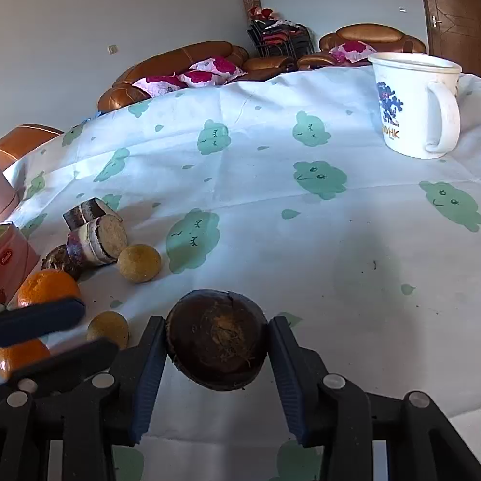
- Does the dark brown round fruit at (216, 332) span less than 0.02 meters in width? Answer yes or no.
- No
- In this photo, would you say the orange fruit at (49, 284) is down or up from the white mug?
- Down
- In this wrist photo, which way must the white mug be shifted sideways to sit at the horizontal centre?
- Left
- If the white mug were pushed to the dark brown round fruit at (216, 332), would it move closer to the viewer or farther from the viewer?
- Closer
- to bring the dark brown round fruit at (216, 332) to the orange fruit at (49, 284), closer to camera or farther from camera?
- Farther
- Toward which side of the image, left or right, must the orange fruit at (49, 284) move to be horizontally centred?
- Right
